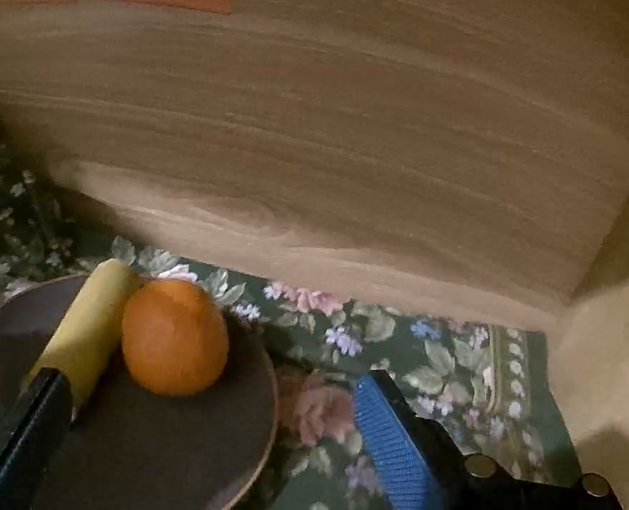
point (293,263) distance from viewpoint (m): 0.351
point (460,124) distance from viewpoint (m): 0.276
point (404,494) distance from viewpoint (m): 0.082
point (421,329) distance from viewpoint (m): 0.336
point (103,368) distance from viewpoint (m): 0.226
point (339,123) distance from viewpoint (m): 0.288
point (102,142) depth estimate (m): 0.311
